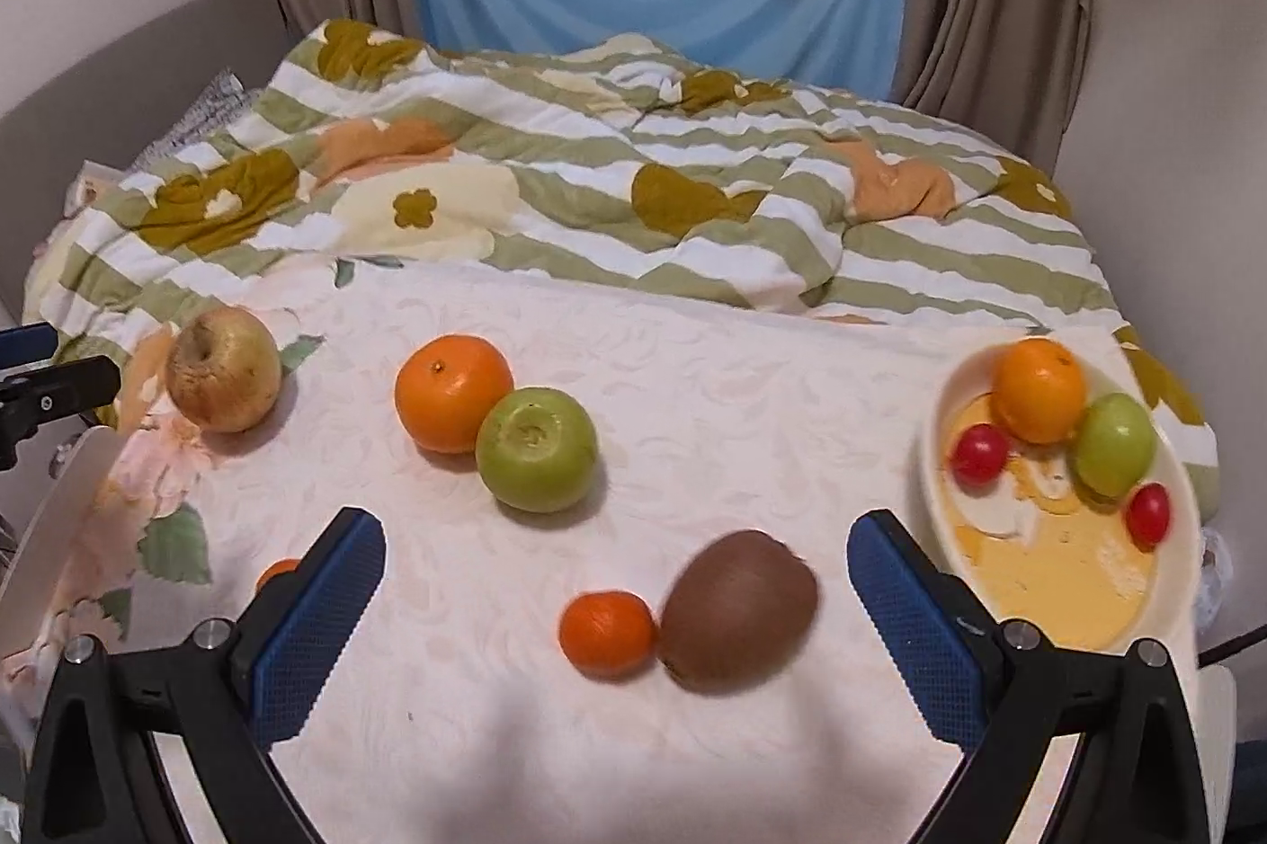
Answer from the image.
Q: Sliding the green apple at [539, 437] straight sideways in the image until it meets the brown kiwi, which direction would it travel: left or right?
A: Right
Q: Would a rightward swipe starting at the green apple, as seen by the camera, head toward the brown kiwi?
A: Yes
